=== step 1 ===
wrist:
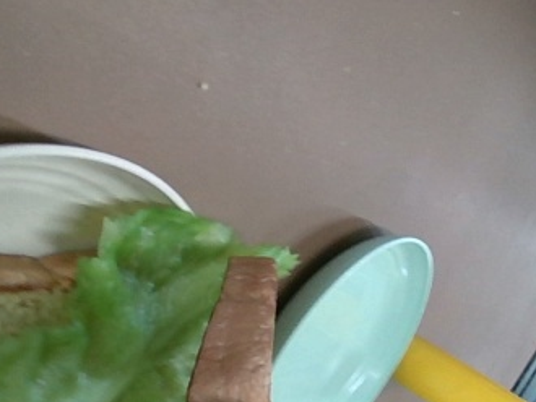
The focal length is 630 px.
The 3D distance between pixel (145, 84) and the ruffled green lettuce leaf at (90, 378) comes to 11 centimeters.
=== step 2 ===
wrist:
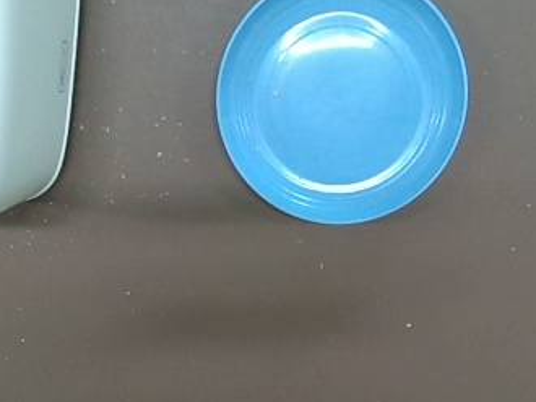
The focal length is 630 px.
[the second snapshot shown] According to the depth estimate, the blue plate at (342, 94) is 52 centimeters from the camera.
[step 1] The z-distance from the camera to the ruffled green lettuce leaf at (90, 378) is 22 centimeters.
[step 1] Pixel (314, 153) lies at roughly 34 centimeters from the camera.
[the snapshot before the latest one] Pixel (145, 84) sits 24 centimeters from the camera.
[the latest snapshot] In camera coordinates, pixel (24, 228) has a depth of 54 centimeters.
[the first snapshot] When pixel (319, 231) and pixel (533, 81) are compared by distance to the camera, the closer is pixel (319, 231).
